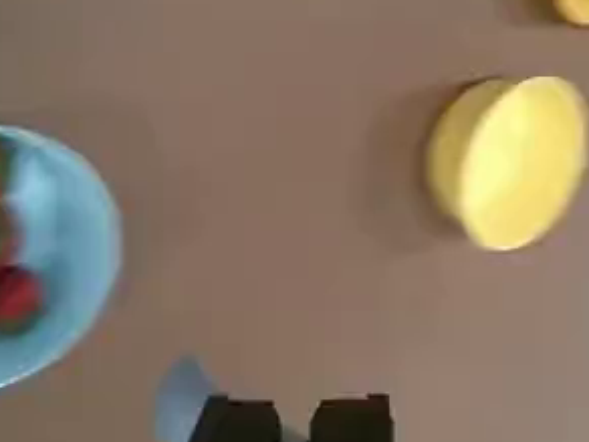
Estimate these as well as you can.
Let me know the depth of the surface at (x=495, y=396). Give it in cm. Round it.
~66cm
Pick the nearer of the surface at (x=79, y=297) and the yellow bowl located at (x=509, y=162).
the surface at (x=79, y=297)
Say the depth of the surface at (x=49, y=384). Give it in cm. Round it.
~42cm
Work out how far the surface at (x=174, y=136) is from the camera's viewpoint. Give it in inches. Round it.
~16in
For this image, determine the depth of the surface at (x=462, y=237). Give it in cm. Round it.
~57cm
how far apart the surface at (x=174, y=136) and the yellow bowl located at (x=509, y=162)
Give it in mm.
~258mm
